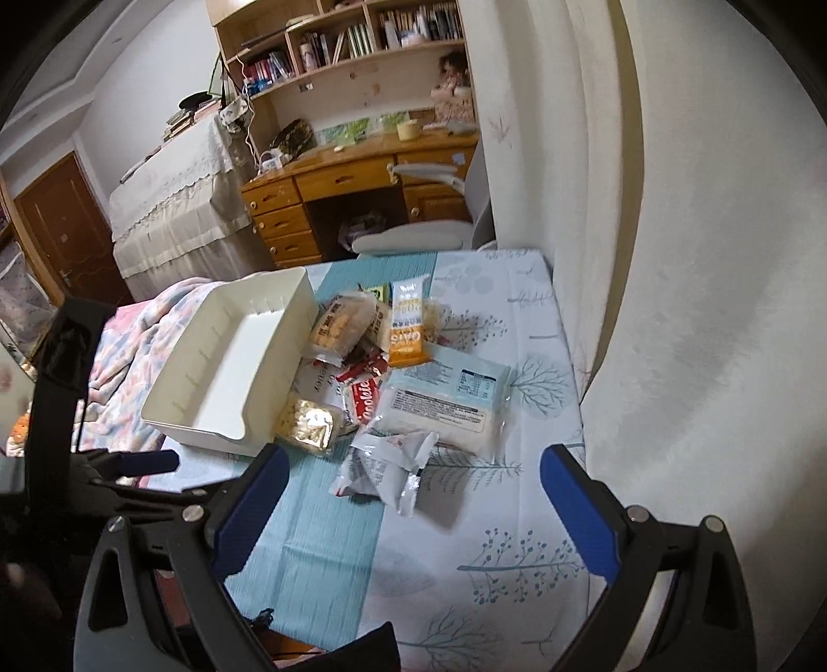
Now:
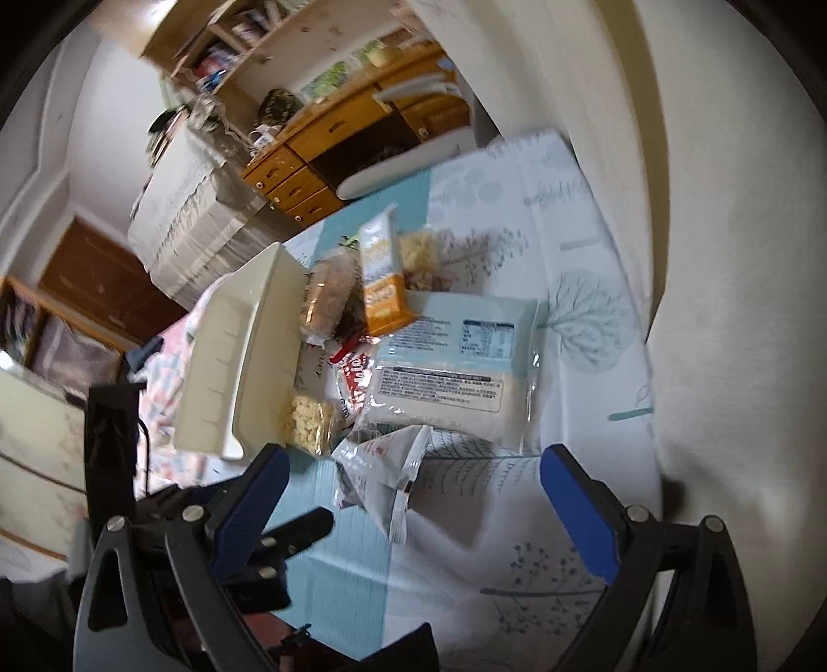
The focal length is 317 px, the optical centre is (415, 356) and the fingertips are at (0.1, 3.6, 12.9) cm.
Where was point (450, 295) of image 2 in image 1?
[454, 351]
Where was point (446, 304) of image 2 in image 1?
[451, 356]
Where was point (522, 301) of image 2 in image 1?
[501, 365]
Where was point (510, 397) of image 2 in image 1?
[489, 424]
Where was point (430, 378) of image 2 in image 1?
[434, 403]
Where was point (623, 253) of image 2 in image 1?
[574, 347]
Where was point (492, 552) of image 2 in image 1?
[468, 535]
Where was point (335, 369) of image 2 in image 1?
[340, 386]
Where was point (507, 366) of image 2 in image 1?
[489, 404]
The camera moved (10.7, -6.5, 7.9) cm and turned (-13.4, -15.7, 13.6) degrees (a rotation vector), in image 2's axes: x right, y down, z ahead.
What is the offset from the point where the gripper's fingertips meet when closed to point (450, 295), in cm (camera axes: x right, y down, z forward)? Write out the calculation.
Same point in image 1: (454, 351)
Lens distortion: small
Without the rotation = (454, 351) rotated by (13.4, 15.7, -13.6) degrees = (538, 251)
Shift in x = 538 − 450 = 88 px
Pixels from centre = 538 − 415 = 123 px
Depth = (focal length × move right − pixels from centre × move ahead) / shift = (317 × 10.7 − 123 × 7.9) / 88 = (3391.9 − 971.7) / 88 = 2420.2 / 88 = 27.5 cm
Right of the camera = (x − centre x) × depth / focal length = (450 − 415) × 27.5 / 317 = 3.0 cm
Down from the camera = (y − centre y) × depth / focal length = (295 − 356) × 27.5 / 317 = -5.3 cm
Offset = (right, down, depth) − fingertips = (3.0, -5.3, 27.5) − (0.1, 3.6, 12.9) = (2.9, -8.9, 14.6) cm
Between the fingers? no
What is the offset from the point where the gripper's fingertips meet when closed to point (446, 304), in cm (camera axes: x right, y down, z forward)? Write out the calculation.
Same point in image 1: (451, 356)
Lens distortion: small
Without the rotation = (451, 356) rotated by (13.4, 15.7, -13.6) degrees = (536, 257)
Shift in x = 536 − 446 = 90 px
Pixels from centre = 536 − 415 = 121 px
Depth = (focal length × move right − pixels from centre × move ahead) / shift = (317 × 10.7 − 121 × 7.9) / 90 = (3391.9 − 955.9) / 90 = 2436 / 90 = 27.1 cm
Right of the camera = (x − centre x) × depth / focal length = (446 − 415) × 27.1 / 317 = 2.7 cm
Down from the camera = (y − centre y) × depth / focal length = (304 − 356) × 27.1 / 317 = -4.4 cm
Offset = (right, down, depth) − fingertips = (2.7, -4.4, 27.1) − (0.1, 3.6, 12.9) = (2.6, -8.0, 14.2) cm
Between the fingers? no
